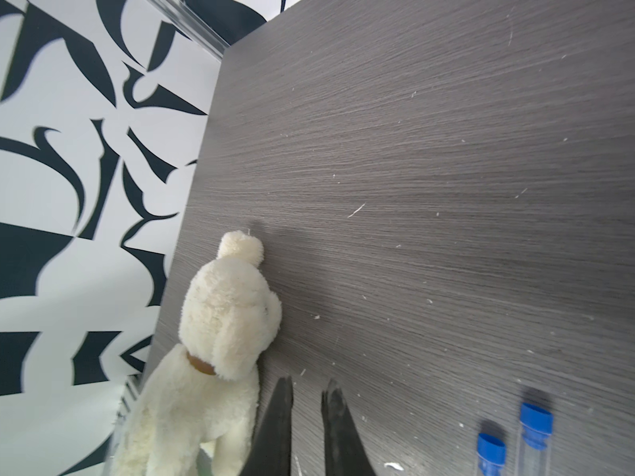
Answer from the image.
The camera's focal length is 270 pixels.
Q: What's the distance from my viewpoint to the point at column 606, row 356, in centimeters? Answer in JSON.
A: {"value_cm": 15.6}
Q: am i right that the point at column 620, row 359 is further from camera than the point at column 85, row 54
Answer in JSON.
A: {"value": false}
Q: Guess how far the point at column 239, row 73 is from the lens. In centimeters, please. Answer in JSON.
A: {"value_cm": 55.1}
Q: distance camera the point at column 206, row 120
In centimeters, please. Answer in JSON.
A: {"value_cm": 64.9}
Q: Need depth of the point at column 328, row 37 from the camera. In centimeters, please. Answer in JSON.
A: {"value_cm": 38.7}
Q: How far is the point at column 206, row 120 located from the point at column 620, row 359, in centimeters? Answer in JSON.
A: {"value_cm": 74.3}
